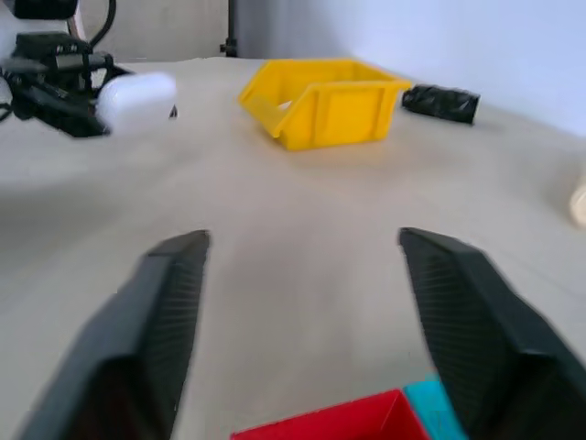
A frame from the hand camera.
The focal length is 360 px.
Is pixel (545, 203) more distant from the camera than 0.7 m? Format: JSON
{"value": false}

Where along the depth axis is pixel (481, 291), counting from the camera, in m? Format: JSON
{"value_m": 0.065}

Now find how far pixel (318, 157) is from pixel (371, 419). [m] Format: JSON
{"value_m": 0.312}

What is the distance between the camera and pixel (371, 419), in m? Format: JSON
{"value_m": 0.150}

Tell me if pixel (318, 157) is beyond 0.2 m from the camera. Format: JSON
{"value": true}

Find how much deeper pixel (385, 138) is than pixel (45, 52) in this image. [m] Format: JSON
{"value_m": 0.243}

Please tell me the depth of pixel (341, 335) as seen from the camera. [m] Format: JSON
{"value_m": 0.210}

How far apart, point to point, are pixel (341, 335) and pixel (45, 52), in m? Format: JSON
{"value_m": 0.269}

